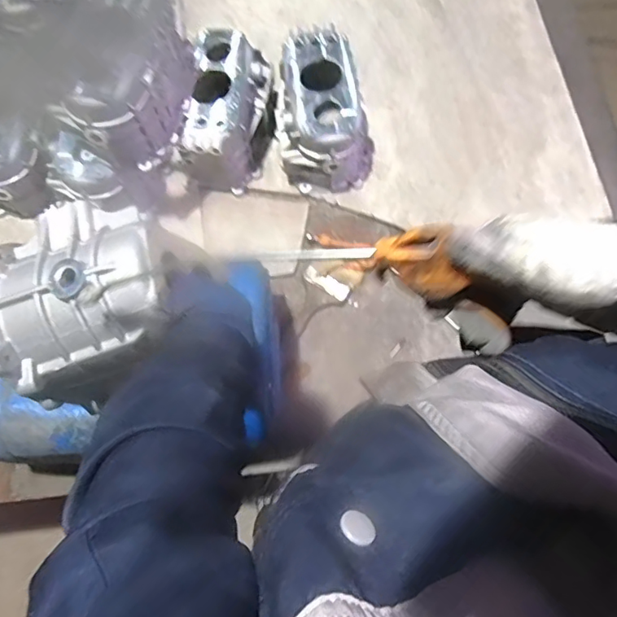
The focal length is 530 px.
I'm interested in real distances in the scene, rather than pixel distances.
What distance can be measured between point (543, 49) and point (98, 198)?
0.995 meters

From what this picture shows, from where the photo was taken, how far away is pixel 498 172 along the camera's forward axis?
105.9 cm

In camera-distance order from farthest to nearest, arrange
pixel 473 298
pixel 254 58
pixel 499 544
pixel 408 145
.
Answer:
pixel 408 145
pixel 254 58
pixel 473 298
pixel 499 544

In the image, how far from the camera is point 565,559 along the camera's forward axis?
0.524ft

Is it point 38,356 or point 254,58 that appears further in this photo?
point 254,58

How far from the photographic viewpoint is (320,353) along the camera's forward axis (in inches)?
37.85

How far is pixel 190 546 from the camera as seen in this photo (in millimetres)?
235

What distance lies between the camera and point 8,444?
0.715 metres

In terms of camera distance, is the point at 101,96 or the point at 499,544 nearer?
the point at 499,544

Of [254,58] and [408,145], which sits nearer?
[254,58]

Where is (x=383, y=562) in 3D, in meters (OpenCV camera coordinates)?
(0.026, 0.088, 0.183)

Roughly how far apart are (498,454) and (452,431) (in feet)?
0.085

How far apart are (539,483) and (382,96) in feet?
3.540

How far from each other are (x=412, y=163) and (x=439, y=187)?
0.246ft

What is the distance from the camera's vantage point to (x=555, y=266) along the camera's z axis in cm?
30.1

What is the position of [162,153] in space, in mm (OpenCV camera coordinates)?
(-246, -261, 892)

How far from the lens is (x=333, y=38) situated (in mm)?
991

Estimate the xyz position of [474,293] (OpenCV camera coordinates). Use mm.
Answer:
(113, -10, 360)

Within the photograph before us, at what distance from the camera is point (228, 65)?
3.163ft

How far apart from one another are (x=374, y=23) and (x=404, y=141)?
328 mm

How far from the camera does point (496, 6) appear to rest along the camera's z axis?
121.1 cm

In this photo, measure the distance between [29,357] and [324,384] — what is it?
0.545 m

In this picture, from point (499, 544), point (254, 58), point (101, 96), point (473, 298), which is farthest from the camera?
point (254, 58)
